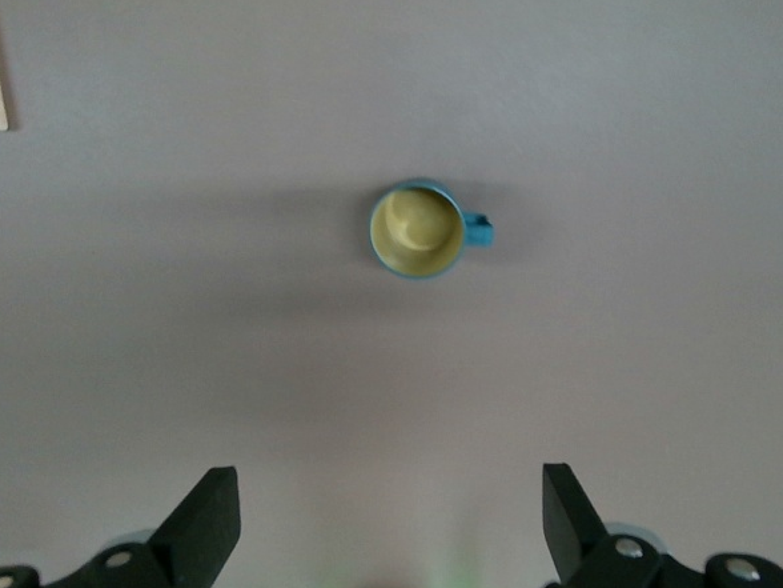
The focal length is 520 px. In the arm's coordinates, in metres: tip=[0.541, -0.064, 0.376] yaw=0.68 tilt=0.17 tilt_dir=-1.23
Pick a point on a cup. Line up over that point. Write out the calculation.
Cup: at (420, 230)
Spot straight below the gripper: (430, 242)
Error right in the image: about -0.011 m
Error up in the image: about 0.013 m
Image right, in the arm's axes = (cos(yaw), sin(yaw)) = (cos(0.68), sin(0.68)) = (0.778, 0.629)
Image up, in the arm's axes = (-sin(yaw), cos(yaw)) = (-0.629, 0.778)
Move = error right * image right + error up * image up = -0.011 * (0.778, 0.629) + 0.013 * (-0.629, 0.778) = (-0.017, 0.003) m
New position = tip + move = (0.541, -0.064) + (-0.017, 0.003) = (0.524, -0.061) m
Length of the move = sqrt((-0.017)^2 + 0.003^2) = 0.017 m
Lined up to begin with (within 0.02 m)? 0.017 < 0.02, so yes
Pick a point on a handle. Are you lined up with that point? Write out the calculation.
Handle: at (480, 230)
Spot straight below the gripper: (430, 242)
Error right in the image: about 0.045 m
Error up in the image: about 0.025 m
Image right, in the arm's axes = (cos(yaw), sin(yaw)) = (cos(0.68), sin(0.68)) = (0.778, 0.629)
Image up, in the arm's axes = (-sin(yaw), cos(yaw)) = (-0.629, 0.778)
Move = error right * image right + error up * image up = 0.045 * (0.778, 0.629) + 0.025 * (-0.629, 0.778) = (0.019, 0.048) m
New position = tip + move = (0.541, -0.064) + (0.019, 0.048) = (0.560, -0.016) m
Length of the move = sqrt(0.019^2 + 0.048^2) = 0.052 m
Lined up (within 0.02 m)? 0.052 >= 0.02, so no
